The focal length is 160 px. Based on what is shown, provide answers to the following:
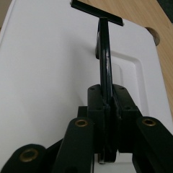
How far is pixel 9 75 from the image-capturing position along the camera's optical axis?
0.430ft

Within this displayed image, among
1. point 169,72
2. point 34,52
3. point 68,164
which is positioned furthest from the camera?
point 169,72

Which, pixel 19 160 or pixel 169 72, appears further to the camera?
pixel 169 72

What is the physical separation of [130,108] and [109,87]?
25 millimetres

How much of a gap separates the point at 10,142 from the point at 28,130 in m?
0.015

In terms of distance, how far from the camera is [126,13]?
0.347 meters

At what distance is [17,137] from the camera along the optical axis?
105 mm

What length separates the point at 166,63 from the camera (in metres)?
0.337

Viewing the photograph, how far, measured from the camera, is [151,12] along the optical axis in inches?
14.59

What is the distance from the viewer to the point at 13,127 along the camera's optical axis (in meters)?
0.107

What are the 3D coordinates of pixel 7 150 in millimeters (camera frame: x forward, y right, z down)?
(97, -48, 40)

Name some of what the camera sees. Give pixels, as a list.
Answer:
- thin handle (104, 54)
- lid (49, 72)

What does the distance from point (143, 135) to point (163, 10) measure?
61.13 inches

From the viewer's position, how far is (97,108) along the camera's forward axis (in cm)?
8.1

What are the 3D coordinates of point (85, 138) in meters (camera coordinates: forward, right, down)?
(0.062, 0.000, 0.020)

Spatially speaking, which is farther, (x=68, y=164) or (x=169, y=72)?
(x=169, y=72)

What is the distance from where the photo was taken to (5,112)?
11.0 centimetres

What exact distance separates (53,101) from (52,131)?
0.092ft
